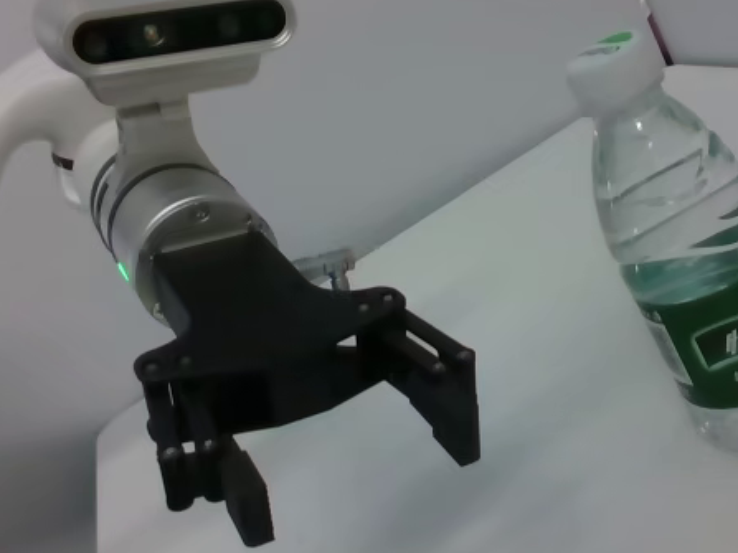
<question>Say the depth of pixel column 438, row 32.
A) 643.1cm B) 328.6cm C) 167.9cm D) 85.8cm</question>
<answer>D</answer>
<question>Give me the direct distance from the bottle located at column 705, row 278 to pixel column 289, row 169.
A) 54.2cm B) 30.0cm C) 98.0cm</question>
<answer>A</answer>
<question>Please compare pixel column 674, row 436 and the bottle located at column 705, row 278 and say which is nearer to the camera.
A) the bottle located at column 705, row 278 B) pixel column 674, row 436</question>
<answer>A</answer>
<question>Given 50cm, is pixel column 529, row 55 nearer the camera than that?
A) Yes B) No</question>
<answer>B</answer>
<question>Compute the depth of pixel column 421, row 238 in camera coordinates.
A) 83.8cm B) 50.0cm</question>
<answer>A</answer>
